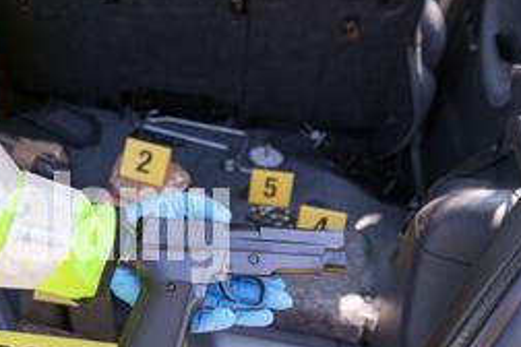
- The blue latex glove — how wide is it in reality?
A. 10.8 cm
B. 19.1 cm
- A. 10.8 cm
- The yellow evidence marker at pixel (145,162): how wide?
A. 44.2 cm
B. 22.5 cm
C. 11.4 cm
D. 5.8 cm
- D. 5.8 cm
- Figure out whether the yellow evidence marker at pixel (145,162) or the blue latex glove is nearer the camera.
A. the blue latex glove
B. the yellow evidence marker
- A. the blue latex glove
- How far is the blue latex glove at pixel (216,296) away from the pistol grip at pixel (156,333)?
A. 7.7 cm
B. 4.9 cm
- A. 7.7 cm
